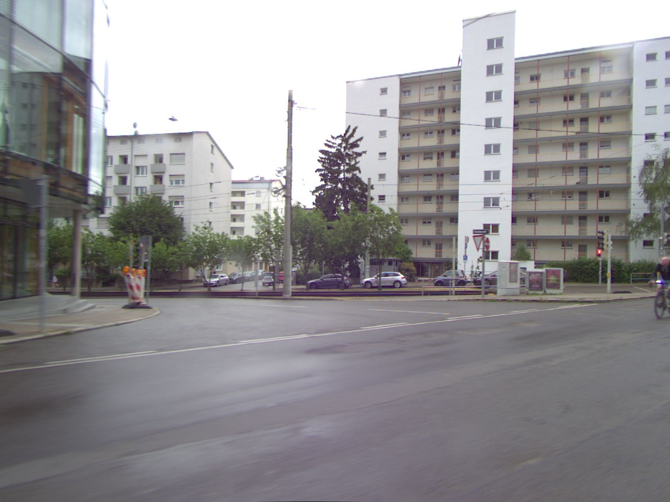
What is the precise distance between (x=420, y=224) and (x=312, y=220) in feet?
82.3

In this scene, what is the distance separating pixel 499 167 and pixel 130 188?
46.6 m

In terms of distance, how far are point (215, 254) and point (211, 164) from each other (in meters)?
28.4

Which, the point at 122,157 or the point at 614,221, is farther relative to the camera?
the point at 122,157

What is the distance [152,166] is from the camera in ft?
178

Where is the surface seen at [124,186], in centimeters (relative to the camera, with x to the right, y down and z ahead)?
(-2879, -845, 5492)

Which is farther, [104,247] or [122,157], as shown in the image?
[122,157]

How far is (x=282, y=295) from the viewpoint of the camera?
2309 centimetres

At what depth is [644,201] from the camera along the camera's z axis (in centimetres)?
4621

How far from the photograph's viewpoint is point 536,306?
42.4ft

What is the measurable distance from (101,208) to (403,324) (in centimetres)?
1348

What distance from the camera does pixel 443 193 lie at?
178ft

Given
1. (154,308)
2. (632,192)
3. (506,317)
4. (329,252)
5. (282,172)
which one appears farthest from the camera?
(632,192)

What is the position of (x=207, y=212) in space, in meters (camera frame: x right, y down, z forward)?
(-18.52, -5.37, 58.64)

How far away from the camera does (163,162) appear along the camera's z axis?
54202 mm

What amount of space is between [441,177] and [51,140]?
48.1m

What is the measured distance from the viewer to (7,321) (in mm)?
8448

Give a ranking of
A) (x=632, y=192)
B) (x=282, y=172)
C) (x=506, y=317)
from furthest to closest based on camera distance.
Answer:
(x=632, y=192)
(x=282, y=172)
(x=506, y=317)

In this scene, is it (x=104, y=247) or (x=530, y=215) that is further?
(x=530, y=215)

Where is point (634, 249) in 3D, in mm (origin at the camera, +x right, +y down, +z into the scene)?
(32228, -210, 46359)

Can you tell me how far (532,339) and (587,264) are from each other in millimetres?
36926

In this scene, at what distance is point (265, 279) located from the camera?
49644mm

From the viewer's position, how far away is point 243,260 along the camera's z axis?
119 feet
